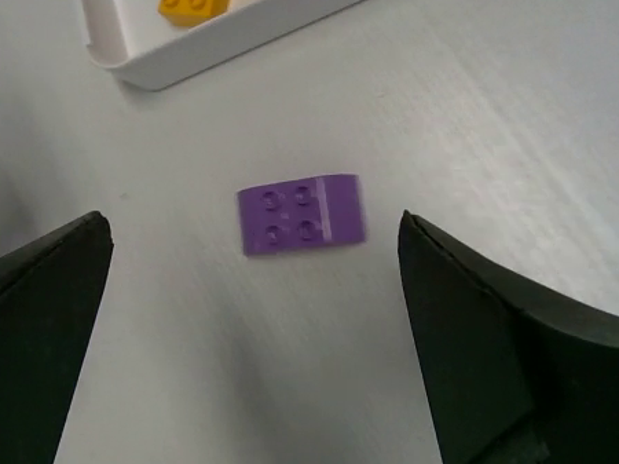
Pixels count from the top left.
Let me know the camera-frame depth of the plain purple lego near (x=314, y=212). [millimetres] 252 millimetres.
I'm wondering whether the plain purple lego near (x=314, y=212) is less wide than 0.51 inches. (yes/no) No.
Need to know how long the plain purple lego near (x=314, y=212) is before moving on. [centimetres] 5.8 centimetres.
